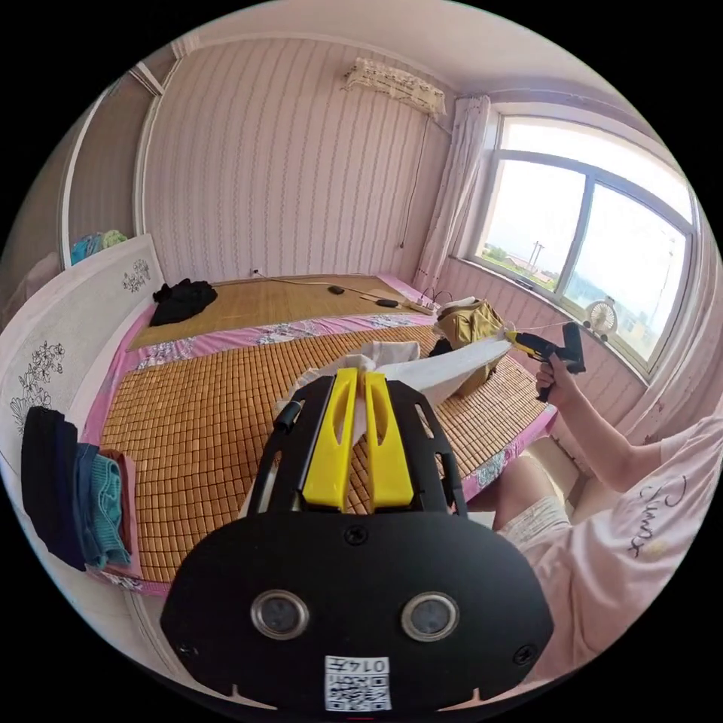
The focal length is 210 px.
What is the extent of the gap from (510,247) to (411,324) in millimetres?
1654

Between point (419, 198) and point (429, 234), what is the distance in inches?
17.85

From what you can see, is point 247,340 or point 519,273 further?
point 519,273

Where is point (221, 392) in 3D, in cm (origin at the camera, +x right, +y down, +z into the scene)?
(-55.1, 8.8, 71.0)

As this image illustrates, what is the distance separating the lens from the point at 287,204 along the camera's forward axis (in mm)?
1514

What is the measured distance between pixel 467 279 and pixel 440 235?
578mm

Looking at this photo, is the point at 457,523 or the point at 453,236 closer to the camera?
the point at 457,523

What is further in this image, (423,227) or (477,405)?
(423,227)

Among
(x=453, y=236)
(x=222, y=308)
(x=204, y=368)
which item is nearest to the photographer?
(x=204, y=368)

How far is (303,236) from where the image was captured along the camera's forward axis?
177.7 centimetres

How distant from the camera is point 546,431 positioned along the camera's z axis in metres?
1.139

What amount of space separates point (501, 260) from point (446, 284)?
2.390ft

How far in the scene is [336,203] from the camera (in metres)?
1.689

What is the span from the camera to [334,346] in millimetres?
1067

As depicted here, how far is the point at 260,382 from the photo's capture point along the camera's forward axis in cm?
78.6

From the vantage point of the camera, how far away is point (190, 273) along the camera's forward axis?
145.8 cm

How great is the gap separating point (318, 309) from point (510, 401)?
1.277 m

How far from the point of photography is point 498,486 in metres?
0.630

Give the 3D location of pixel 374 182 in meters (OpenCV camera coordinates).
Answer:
(0.100, -1.886, 1.664)

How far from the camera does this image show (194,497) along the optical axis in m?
0.403

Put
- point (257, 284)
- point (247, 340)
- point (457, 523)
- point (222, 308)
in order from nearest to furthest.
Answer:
point (457, 523), point (247, 340), point (222, 308), point (257, 284)

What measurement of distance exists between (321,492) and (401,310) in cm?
163.6

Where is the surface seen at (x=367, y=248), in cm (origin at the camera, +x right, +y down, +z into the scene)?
(3.3, -132.3, 213.2)
